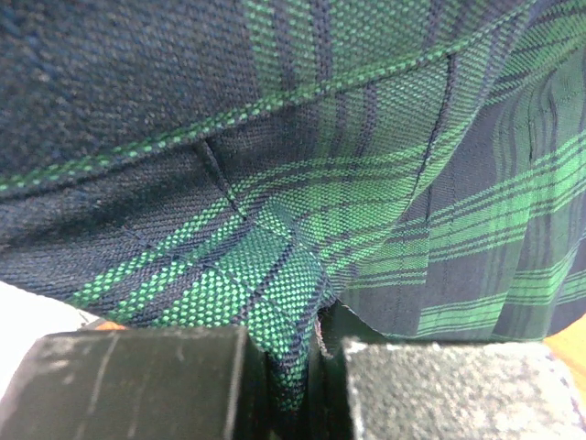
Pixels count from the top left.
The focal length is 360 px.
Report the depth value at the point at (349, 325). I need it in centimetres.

Around 8.2 centimetres

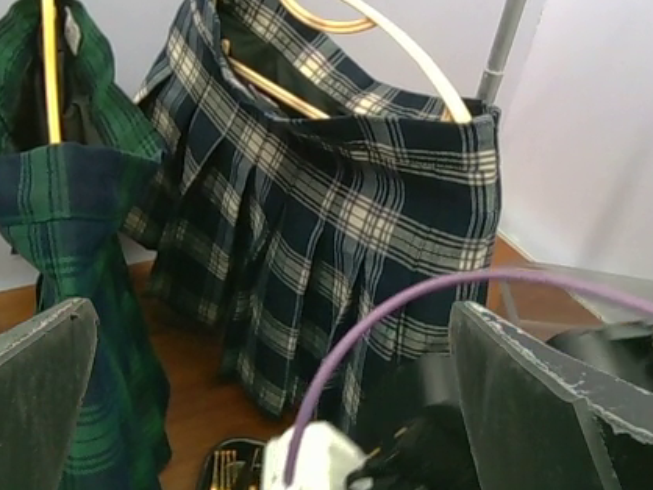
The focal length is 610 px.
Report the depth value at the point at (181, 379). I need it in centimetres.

Around 73.4 centimetres

